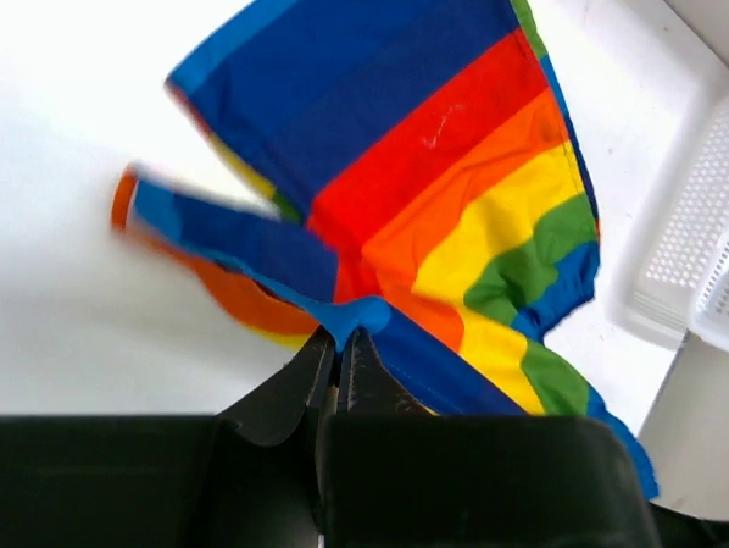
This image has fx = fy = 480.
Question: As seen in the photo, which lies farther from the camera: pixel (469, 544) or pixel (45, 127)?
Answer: Pixel (45, 127) is further away.

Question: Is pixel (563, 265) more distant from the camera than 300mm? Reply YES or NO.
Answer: YES

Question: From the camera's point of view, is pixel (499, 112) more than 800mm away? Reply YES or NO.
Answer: NO

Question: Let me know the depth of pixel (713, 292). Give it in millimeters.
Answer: About 727mm.

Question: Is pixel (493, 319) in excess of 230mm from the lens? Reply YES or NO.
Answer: YES

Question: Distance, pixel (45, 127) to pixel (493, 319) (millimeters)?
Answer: Estimated: 450mm.

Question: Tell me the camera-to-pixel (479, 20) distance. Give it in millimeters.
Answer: The depth is 467mm.

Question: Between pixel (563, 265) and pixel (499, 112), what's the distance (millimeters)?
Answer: About 206mm apart.

